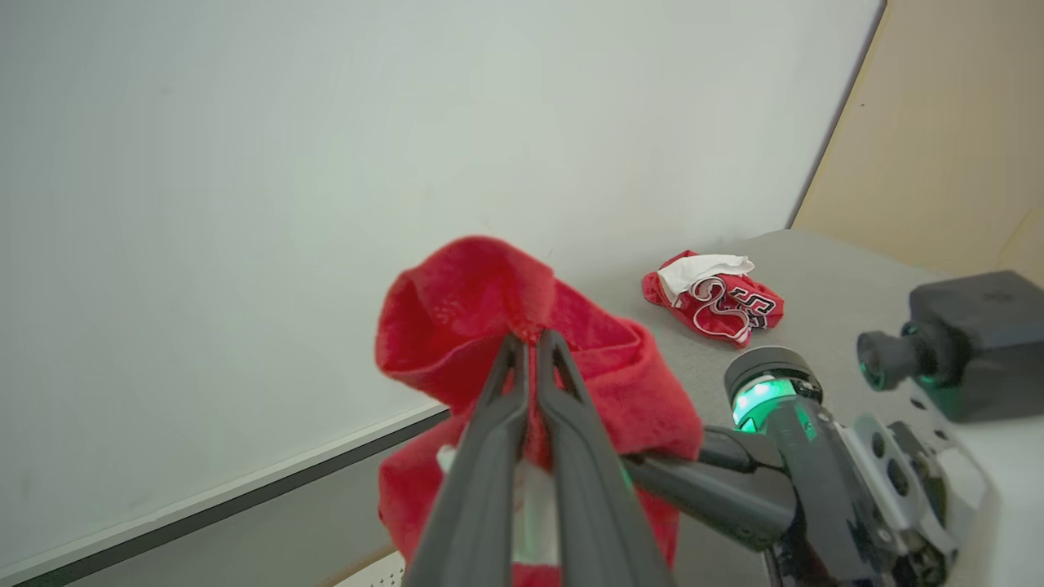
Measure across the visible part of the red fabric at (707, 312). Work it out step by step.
True size ≈ 8.9 cm
Edge pixels: (701, 333), (720, 275)
Apparent size = √((720 − 701)² + (333 − 275)²) = 61 px
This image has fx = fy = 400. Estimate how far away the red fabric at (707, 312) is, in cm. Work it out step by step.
Depth = focal length × true size / apparent size = 400 × 8.9 / 61 = 58.4 cm
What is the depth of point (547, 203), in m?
0.749
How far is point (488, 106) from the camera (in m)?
0.587
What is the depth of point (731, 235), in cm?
132.5
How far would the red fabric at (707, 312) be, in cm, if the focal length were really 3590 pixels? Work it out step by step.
Depth = focal length × true size / apparent size = 3590 × 8.9 / 61 = 523.8 cm
